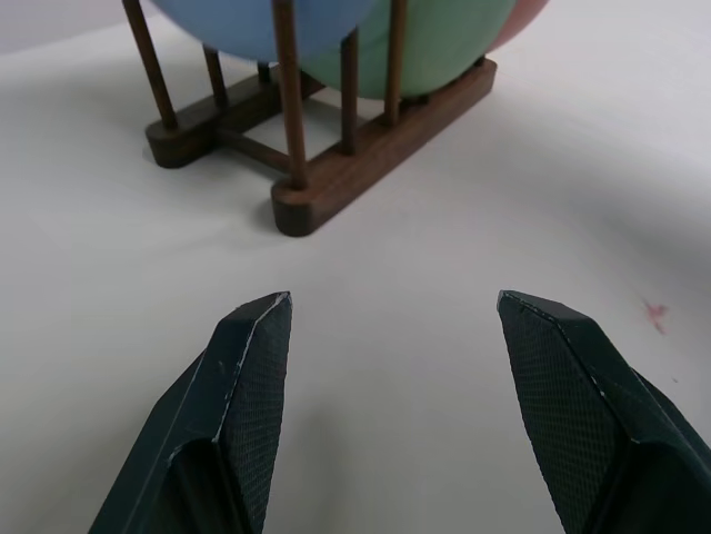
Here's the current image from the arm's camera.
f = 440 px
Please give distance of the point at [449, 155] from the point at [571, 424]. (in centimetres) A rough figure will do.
21
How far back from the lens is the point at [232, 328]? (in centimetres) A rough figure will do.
8
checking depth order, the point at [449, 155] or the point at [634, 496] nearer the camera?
point at [634, 496]
